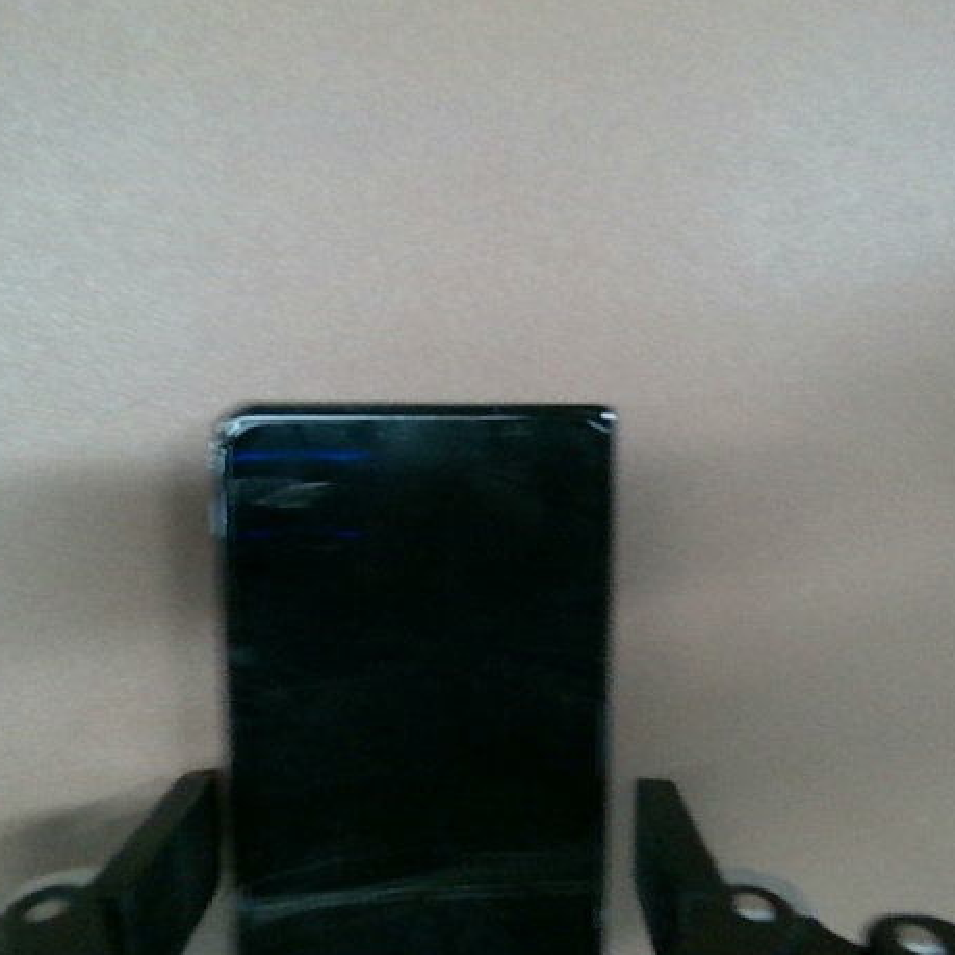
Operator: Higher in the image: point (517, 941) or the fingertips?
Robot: the fingertips
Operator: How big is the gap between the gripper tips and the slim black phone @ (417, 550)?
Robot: 6.3 centimeters
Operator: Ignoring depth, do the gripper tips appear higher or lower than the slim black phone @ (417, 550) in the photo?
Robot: lower
